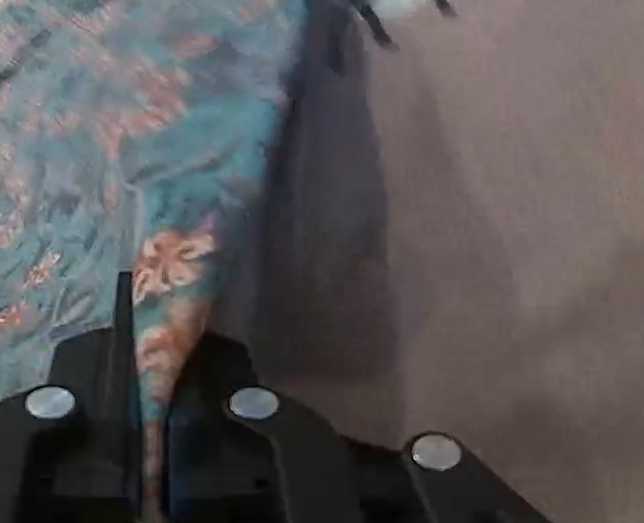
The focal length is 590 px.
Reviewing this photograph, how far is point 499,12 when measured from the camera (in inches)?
6.44

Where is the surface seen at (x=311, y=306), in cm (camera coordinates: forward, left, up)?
(17.2, 0.3, -1.3)

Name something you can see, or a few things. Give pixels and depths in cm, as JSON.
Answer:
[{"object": "pink bedspread", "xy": [623, 9], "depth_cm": 13.6}]

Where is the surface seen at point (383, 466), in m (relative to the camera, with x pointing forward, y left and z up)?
(0.089, -0.011, -0.032)

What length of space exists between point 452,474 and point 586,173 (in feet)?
0.276

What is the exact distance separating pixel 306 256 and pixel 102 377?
0.093 m

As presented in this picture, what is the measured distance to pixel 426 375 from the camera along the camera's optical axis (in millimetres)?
143

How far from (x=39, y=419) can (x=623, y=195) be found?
0.417ft

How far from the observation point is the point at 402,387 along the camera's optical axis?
0.478ft

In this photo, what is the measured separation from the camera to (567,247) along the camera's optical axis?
0.132m

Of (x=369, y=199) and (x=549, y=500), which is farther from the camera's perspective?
(x=369, y=199)

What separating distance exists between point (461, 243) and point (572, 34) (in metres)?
0.065

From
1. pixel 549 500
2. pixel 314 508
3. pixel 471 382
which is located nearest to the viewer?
pixel 314 508

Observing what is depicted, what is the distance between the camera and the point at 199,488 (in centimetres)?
8.0

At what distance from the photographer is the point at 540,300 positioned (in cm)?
13.2

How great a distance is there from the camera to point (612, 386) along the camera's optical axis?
0.115 m

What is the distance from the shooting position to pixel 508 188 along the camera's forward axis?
146 mm

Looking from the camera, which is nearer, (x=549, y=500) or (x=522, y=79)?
(x=549, y=500)
